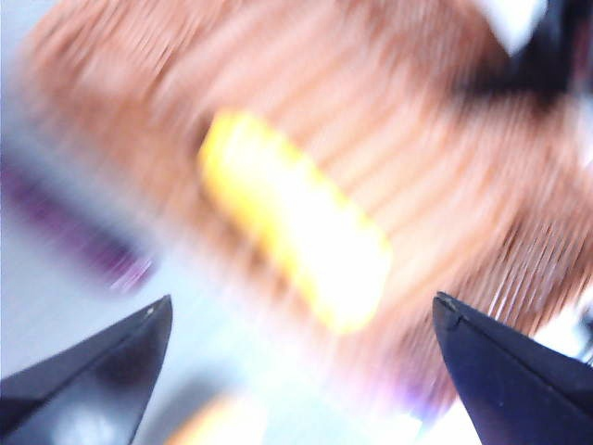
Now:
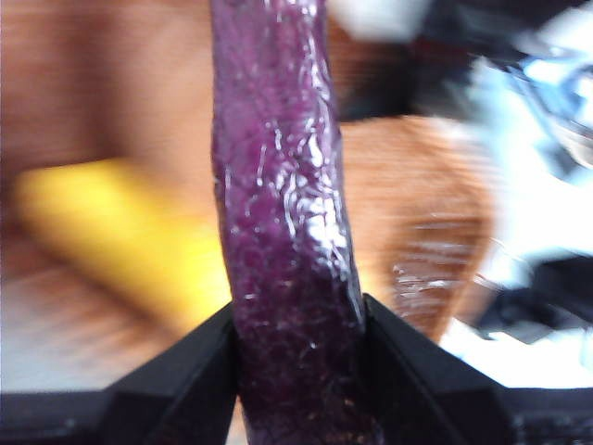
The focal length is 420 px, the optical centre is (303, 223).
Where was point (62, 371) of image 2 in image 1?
[170, 272]
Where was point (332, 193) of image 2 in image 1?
moved
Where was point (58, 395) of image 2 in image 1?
on the gripper
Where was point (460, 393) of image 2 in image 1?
on the gripper
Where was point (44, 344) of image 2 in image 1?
[160, 244]
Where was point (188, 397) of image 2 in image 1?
on the gripper
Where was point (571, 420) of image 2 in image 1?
on the gripper
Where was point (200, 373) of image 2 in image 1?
on the gripper
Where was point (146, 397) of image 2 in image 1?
on the gripper
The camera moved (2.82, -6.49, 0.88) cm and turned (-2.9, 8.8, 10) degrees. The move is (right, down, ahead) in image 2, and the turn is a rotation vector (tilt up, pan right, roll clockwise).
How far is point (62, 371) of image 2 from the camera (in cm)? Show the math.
Same point in image 1: (170, 272)
Lens distortion: small
Corrected for the turn = (170, 272) rotated by (2.9, -8.8, -10) degrees = (106, 282)
Parallax in y = 282 − 371 = -89 px
Pixels from centre = 282 − 223 = 59 px
Depth = (focal length × move down − pixels from centre × move ahead) / parallax = (420 × (-6.49) − 59 × 0.88) / (-89) = (-2725.8 − 51.92) / (-89) = -2777.72 / (-89) = 31.2 cm
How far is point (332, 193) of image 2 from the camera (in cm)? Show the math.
Same point in image 1: it moved, so can't triangulate
Estimated depth ≈ 10.3 cm
